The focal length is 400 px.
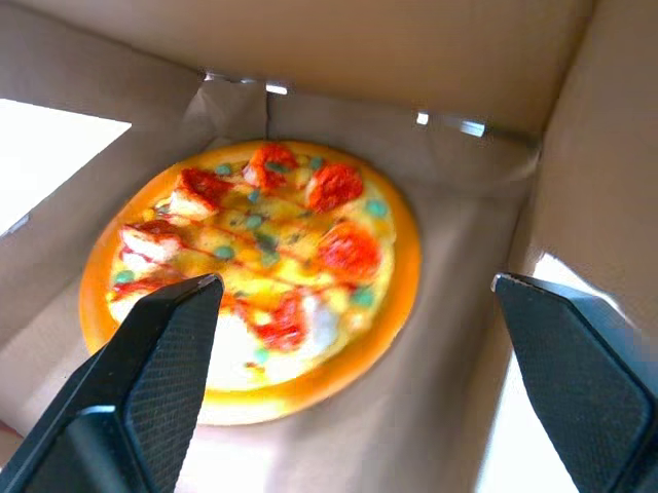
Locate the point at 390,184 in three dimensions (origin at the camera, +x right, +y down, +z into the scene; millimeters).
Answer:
(31, -35, 219)

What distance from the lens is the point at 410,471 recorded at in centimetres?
16.3

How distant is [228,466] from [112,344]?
0.416ft

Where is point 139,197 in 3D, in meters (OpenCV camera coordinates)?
(-0.111, -0.030, 0.231)

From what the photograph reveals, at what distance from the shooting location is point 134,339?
0.067 m

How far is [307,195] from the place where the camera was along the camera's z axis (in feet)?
0.706

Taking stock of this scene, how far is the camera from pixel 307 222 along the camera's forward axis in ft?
0.677

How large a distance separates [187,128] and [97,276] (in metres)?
0.119

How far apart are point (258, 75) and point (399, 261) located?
0.473 ft

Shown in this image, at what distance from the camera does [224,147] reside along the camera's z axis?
25.2cm

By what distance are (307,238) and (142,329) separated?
134mm

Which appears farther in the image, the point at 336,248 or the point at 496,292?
the point at 336,248

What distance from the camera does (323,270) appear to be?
190 millimetres

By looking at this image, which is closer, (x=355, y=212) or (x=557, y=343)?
(x=557, y=343)

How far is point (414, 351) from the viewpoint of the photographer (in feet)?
0.637

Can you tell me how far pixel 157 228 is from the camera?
0.698 feet

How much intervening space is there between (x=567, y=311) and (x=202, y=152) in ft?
0.752

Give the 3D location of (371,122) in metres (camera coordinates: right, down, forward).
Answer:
(0.023, -0.075, 0.238)

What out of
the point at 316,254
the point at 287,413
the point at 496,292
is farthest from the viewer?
the point at 316,254

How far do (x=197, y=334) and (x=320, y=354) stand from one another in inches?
3.61

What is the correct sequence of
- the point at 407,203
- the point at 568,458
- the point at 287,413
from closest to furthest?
the point at 568,458, the point at 287,413, the point at 407,203

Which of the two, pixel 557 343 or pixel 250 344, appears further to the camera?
pixel 250 344

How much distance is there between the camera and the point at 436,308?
207 millimetres
